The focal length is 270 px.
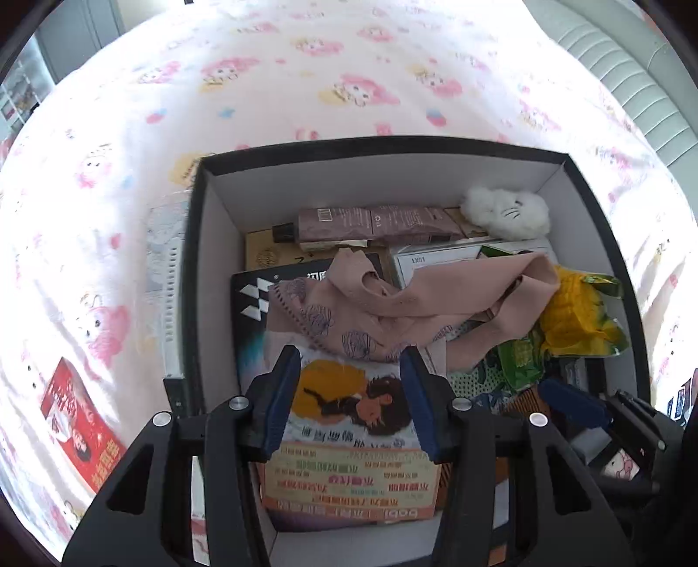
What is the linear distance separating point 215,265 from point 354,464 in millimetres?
142

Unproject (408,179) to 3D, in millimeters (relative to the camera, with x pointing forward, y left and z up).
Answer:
(175, -42, 74)

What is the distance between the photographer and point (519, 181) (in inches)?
7.47

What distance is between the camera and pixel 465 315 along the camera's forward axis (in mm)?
152

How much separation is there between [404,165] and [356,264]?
76 mm

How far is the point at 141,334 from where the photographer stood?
172 millimetres

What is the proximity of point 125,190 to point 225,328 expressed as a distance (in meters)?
0.216

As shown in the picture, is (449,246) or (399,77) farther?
(399,77)

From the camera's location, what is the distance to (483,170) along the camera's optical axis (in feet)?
0.570

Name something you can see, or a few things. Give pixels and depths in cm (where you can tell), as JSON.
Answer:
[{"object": "pink cloth", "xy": [392, 300], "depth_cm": 14.2}, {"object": "yellow-green snack bag", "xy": [575, 314], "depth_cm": 13.1}, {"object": "cartoon-print bedsheet", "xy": [305, 87], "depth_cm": 27.1}, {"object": "brown tube", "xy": [374, 224], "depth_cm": 18.8}, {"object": "white plush", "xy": [506, 214], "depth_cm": 18.4}, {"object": "red packet", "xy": [73, 418]}]

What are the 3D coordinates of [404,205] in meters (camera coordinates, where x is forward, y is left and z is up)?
(0.199, -0.044, 0.062)

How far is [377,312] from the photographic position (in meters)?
0.142

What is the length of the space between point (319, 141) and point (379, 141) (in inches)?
1.38

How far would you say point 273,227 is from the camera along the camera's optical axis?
18.7cm

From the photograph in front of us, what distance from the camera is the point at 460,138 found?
14.4cm

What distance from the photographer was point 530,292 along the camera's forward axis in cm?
14.3

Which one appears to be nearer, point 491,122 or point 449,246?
point 449,246

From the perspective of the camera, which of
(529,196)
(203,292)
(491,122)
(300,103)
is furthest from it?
(491,122)
